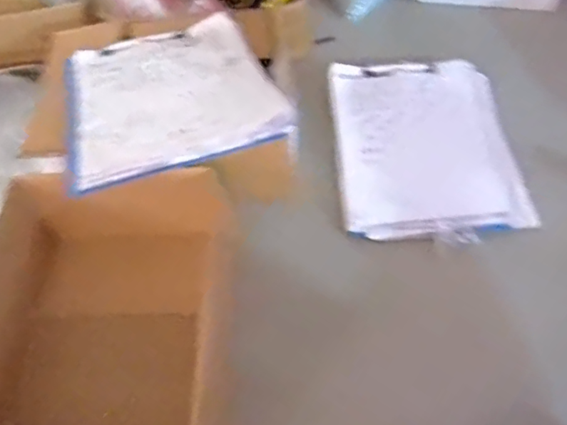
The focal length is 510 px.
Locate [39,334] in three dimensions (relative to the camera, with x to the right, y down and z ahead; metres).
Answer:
(-0.274, 0.137, 0.587)

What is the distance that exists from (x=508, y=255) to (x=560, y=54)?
0.49m

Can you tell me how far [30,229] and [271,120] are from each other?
314 mm

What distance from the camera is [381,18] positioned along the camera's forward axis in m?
0.95

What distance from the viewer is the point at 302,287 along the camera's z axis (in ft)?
2.15

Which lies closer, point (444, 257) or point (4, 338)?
point (4, 338)

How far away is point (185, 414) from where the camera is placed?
63.4 centimetres

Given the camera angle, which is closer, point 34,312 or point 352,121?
point 34,312

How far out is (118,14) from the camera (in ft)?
2.54

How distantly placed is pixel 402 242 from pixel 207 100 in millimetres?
299

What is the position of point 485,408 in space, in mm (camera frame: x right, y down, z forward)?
(239, 232, 596)

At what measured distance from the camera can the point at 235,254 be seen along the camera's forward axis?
65.8 cm

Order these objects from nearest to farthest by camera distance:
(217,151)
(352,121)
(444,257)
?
1. (217,151)
2. (444,257)
3. (352,121)

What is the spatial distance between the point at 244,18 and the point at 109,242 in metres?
0.36

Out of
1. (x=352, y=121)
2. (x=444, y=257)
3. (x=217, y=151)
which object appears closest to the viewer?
(x=217, y=151)

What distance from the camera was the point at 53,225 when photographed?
24.01 inches

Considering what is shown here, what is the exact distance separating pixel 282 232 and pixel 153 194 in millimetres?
167

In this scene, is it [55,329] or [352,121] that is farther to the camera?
[352,121]

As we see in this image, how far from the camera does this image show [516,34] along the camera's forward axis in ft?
2.97

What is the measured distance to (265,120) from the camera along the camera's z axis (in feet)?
1.65

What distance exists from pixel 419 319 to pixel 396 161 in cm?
21.7

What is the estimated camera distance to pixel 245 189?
65.2 centimetres

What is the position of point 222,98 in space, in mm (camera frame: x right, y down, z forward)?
(-66, -125, 554)
